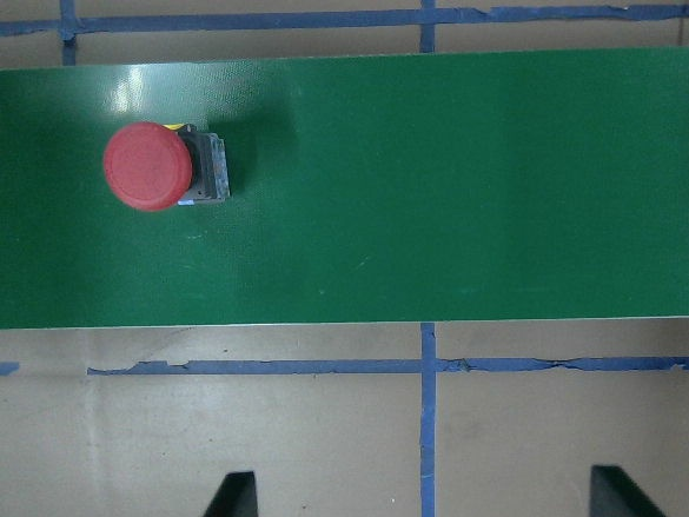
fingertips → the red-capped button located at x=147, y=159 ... 184 millimetres.
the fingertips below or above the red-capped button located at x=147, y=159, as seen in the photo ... Below.
